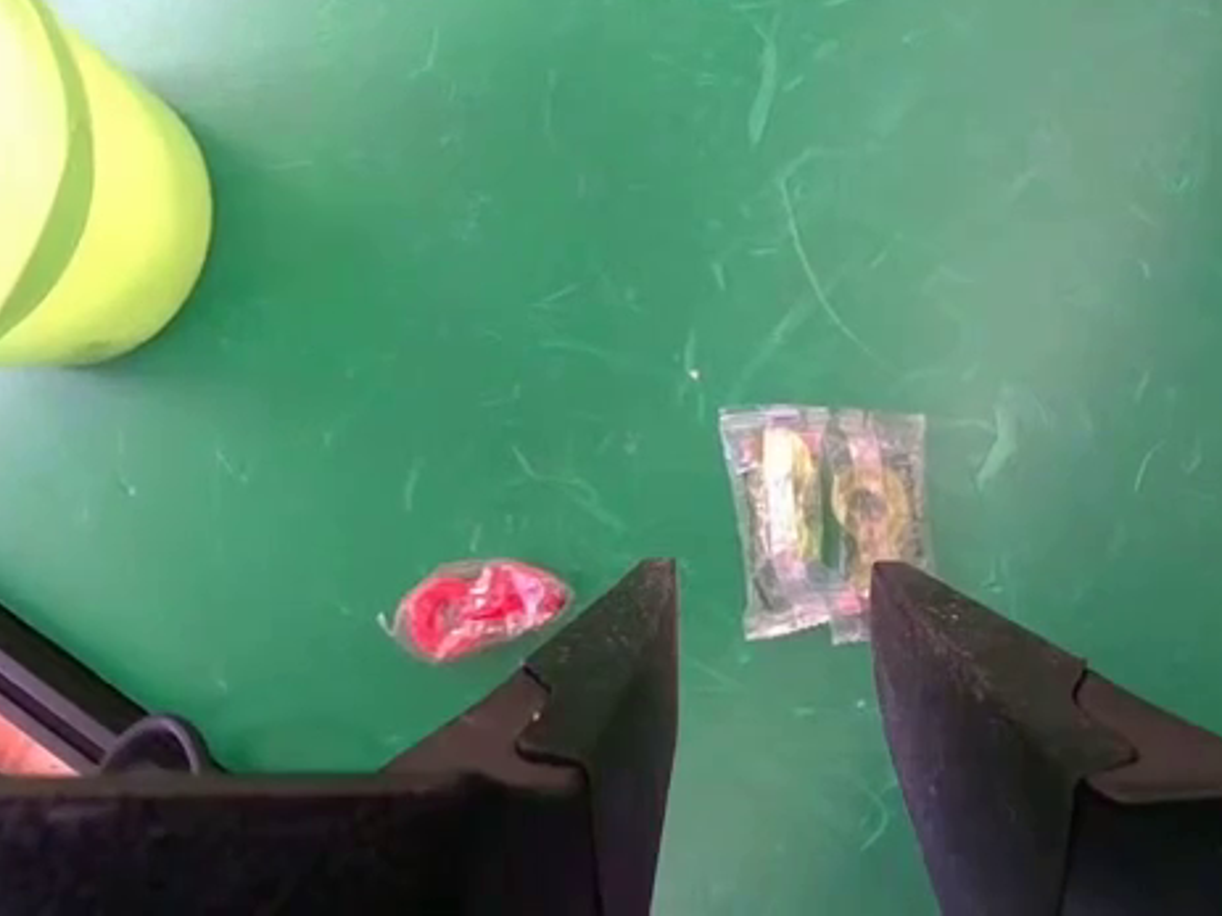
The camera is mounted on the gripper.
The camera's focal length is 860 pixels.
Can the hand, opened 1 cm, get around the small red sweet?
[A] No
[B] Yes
A
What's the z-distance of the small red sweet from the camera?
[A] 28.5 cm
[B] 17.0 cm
A
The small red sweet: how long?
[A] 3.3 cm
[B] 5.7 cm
B
